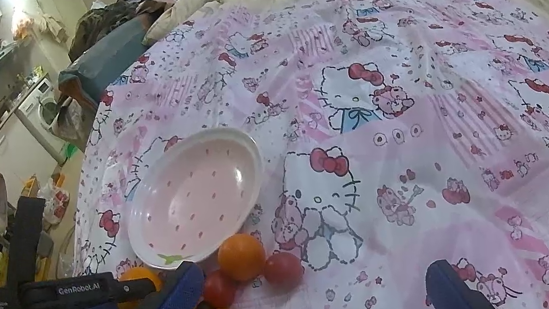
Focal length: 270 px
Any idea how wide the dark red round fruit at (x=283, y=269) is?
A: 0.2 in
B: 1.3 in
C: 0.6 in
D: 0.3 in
B
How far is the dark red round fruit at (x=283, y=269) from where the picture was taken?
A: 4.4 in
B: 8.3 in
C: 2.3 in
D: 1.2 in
B
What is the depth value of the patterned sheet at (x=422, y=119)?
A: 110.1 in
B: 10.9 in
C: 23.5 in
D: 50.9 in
B
